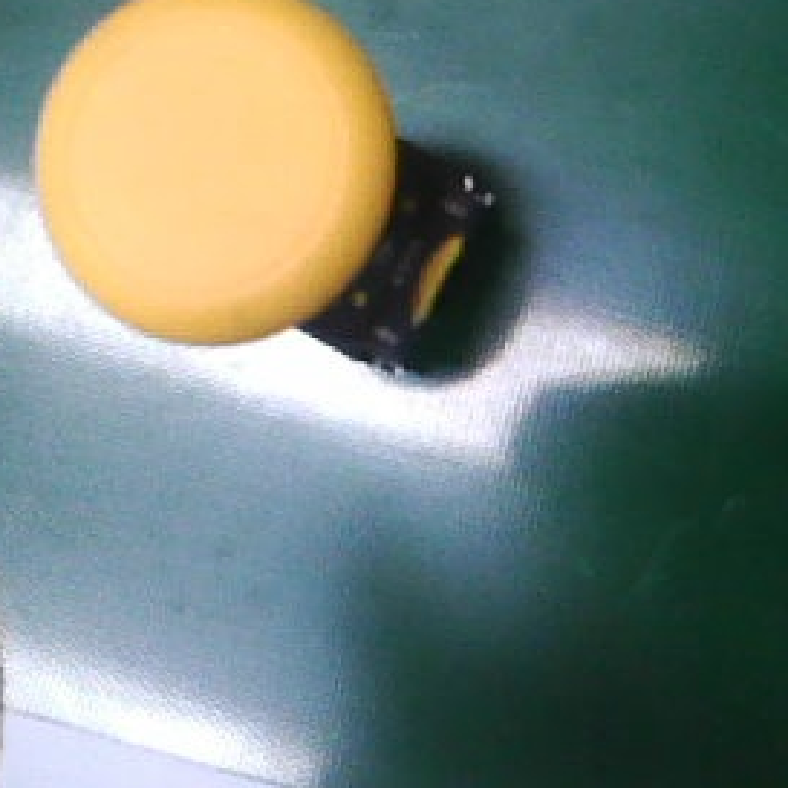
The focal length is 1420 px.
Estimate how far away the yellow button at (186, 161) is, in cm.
14.6
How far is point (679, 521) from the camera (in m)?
0.204
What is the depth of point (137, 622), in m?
0.212
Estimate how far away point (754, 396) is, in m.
0.205
